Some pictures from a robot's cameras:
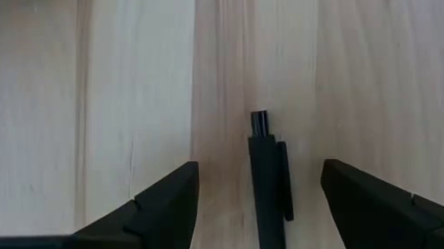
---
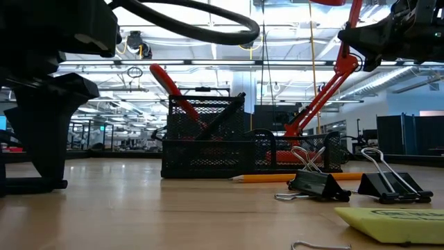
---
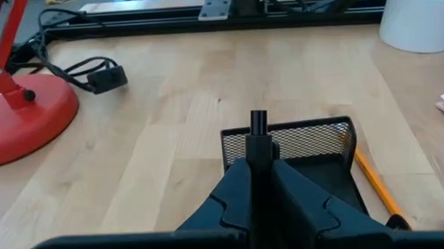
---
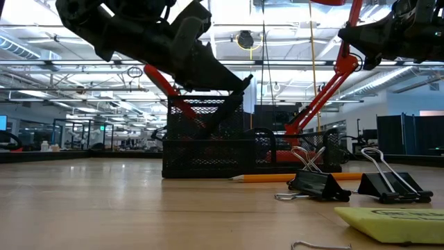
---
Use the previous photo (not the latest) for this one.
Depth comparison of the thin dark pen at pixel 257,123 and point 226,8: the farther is point 226,8.
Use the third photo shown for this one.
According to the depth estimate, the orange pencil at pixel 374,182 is 233 mm from the camera.
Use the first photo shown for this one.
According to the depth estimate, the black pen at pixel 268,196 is 108 mm from the camera.
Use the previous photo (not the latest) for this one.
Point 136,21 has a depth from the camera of 514 mm.
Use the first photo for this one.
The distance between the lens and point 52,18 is 115 mm.
